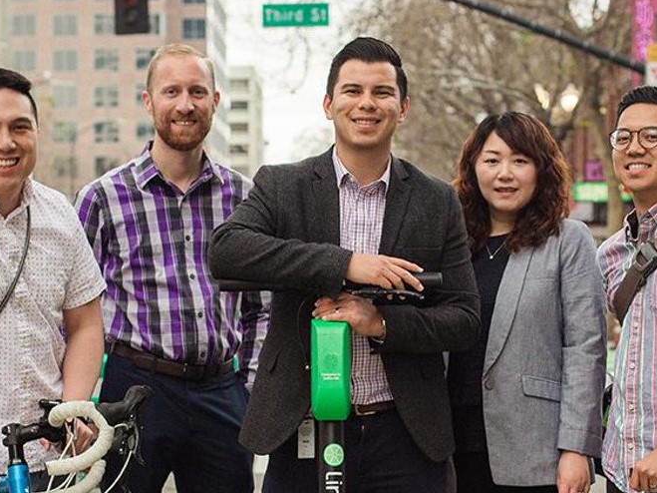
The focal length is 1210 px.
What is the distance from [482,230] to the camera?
4391mm

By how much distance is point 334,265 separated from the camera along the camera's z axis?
3.47 m

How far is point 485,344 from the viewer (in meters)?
4.18

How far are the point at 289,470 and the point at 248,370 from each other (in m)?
1.20

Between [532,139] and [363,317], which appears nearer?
[363,317]

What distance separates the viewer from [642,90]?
156 inches

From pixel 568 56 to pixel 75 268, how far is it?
2358cm

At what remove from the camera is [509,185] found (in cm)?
428

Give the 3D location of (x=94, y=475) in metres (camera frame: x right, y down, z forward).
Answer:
(-0.64, 0.62, 3.28)

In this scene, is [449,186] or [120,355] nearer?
[449,186]

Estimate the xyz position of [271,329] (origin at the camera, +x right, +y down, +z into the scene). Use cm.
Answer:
(-18, 26, 377)

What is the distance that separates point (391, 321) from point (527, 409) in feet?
2.64

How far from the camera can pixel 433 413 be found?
3.75 meters

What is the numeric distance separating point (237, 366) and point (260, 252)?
1.50 metres

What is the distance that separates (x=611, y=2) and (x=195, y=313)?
18293mm

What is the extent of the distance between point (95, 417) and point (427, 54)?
22657 mm

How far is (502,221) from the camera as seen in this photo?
14.4 ft

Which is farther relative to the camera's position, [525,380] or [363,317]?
[525,380]

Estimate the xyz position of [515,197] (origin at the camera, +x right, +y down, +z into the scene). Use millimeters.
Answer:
(667, -176, 4293)

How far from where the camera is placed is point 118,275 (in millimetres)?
4730

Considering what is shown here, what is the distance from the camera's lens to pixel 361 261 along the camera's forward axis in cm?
346
